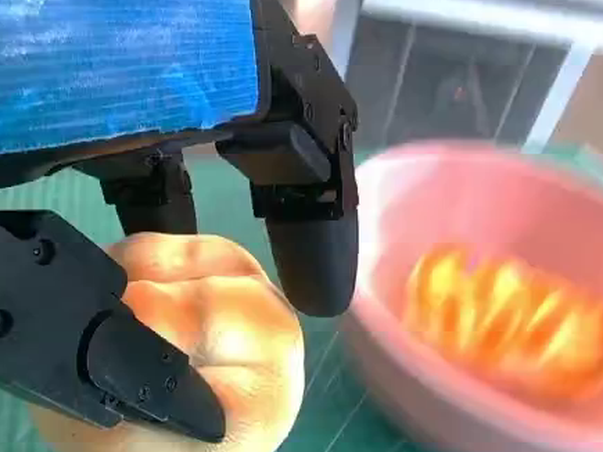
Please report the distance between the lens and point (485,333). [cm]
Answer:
I'd estimate 29.7 centimeters.
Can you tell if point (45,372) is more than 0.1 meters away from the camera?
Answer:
No.
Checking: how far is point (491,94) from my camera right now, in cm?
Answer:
Close to 126.5 centimeters.
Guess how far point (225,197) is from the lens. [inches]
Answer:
It's roughly 16.8 inches from the lens.
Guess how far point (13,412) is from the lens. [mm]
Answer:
I'd say 265 millimeters.
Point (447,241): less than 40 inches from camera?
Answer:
Yes.
